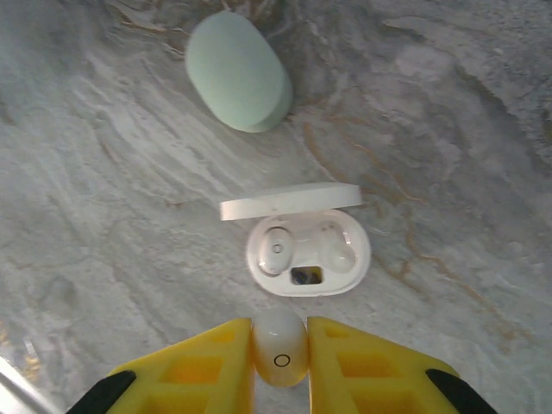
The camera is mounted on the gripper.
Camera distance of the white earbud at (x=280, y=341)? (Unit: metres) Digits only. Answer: 0.081
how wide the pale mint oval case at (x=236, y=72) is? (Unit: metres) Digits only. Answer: 0.040
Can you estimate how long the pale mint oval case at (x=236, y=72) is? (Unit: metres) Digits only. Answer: 0.062
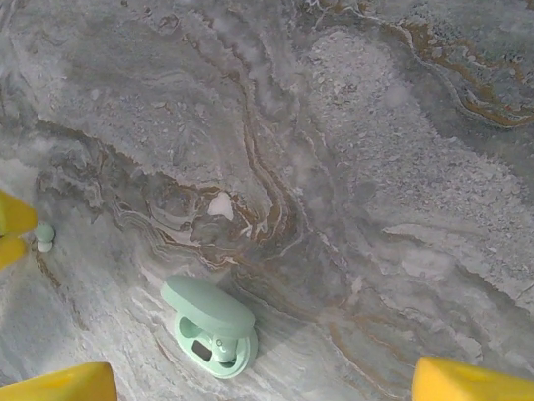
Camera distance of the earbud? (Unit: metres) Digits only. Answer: 0.225
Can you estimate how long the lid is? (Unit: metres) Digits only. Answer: 0.056
